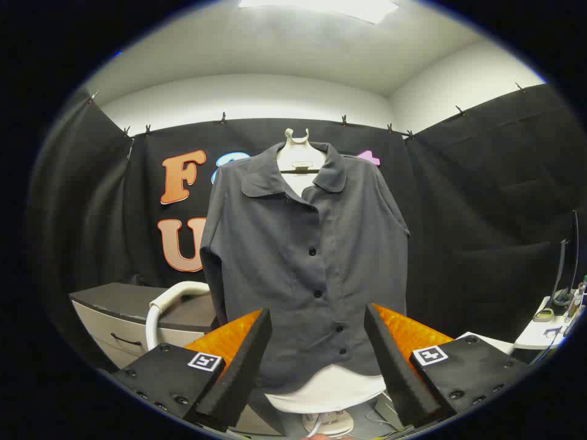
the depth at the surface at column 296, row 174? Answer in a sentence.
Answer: Looking through the camera, the surface at column 296, row 174 is about 444 mm away.
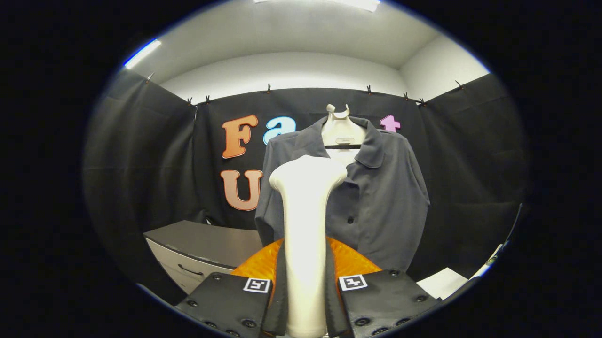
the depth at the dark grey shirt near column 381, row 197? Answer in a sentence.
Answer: Looking through the camera, the dark grey shirt near column 381, row 197 is about 337 mm away.
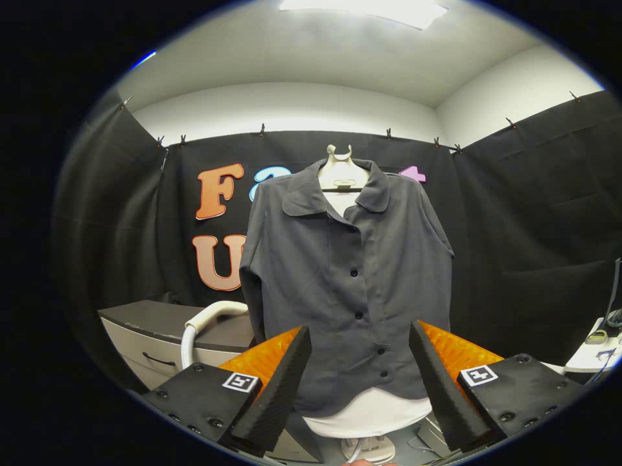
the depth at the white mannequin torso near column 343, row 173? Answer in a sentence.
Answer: Looking through the camera, the white mannequin torso near column 343, row 173 is about 484 mm away.
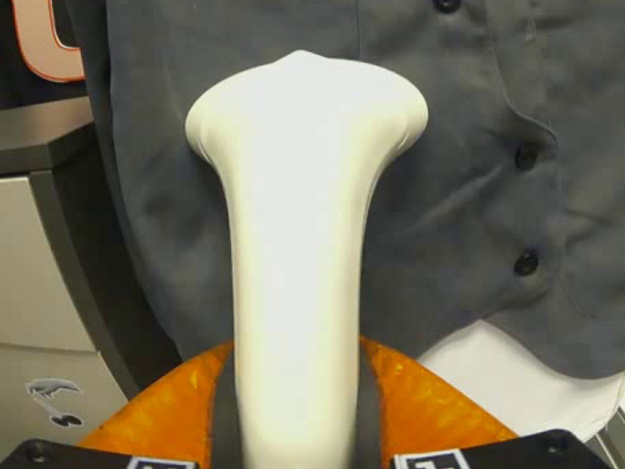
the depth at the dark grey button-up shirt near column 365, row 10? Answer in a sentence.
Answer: Looking through the camera, the dark grey button-up shirt near column 365, row 10 is about 206 mm away.
